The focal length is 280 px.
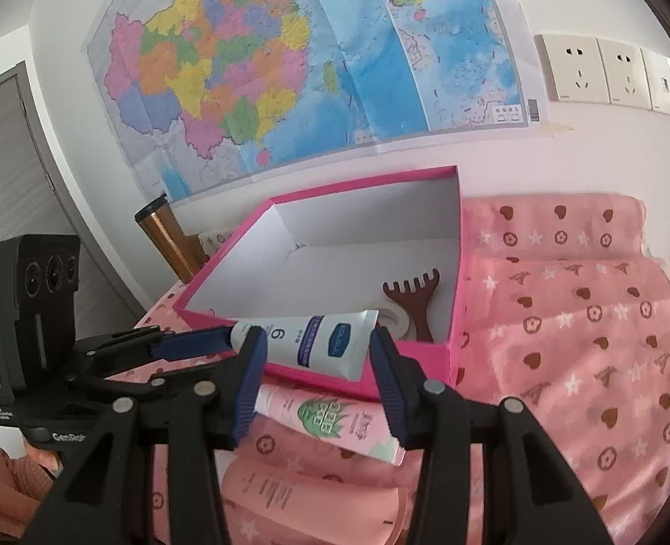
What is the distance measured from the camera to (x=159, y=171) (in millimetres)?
582

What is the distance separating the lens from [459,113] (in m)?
0.278

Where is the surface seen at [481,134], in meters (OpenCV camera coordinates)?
(0.184, -0.167, 0.283)

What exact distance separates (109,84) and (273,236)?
0.664m

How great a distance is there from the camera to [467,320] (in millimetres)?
268

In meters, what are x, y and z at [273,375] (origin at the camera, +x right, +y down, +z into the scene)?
(-0.066, 0.112, 0.289)

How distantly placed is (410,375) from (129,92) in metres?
0.781

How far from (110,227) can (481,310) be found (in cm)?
141.7

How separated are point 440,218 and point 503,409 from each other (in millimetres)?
316

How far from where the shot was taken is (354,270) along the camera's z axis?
15.35 inches

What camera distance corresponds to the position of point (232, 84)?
0.361 m

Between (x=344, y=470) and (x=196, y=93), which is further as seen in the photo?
(x=196, y=93)

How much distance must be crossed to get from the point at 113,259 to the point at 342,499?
1.525 meters

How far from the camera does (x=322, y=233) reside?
1.466ft

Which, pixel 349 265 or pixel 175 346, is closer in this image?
pixel 175 346

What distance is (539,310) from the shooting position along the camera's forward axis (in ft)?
0.768

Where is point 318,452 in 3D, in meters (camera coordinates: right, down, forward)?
(-0.012, 0.159, 0.213)

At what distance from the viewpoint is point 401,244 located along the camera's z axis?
1.293 feet

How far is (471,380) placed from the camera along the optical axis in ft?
0.712

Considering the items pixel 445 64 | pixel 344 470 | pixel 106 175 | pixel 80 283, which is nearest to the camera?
pixel 344 470

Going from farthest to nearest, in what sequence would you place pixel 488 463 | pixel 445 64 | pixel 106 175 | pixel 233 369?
pixel 106 175 → pixel 445 64 → pixel 233 369 → pixel 488 463

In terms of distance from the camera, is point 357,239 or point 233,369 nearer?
point 233,369

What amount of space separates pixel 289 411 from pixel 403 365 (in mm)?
177
